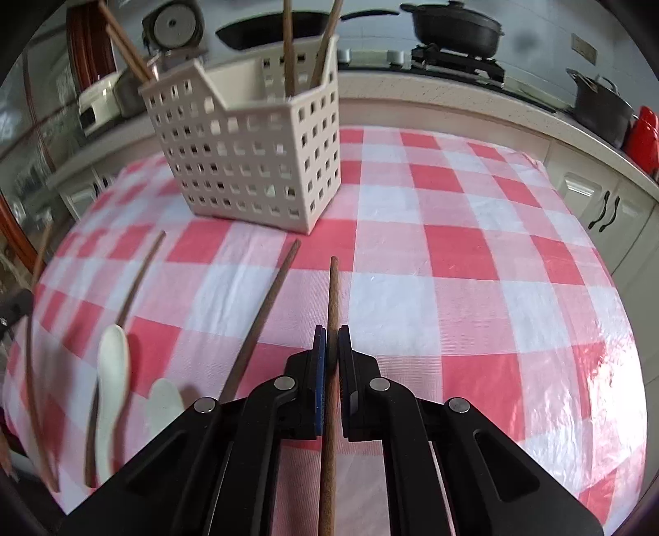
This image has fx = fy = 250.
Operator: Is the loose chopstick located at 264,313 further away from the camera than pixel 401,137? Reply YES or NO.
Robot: NO.
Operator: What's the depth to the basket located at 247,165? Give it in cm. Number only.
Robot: 16.3
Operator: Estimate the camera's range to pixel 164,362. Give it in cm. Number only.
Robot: 13.6
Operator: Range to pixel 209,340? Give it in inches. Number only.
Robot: 5.8
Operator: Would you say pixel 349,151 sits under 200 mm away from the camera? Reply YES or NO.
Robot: NO.
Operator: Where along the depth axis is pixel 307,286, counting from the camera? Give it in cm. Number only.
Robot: 17.0
